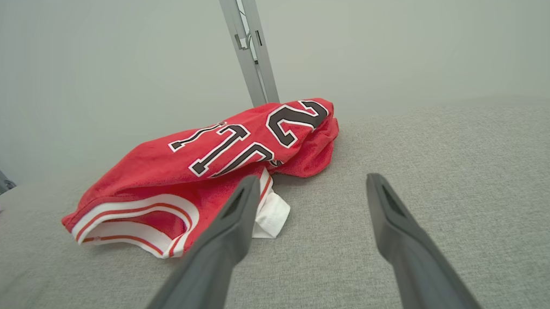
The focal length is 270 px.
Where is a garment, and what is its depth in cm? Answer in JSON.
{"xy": [153, 202], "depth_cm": 24.8}
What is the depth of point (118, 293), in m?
0.23
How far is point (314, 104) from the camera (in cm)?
29.8
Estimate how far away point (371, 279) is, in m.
0.20
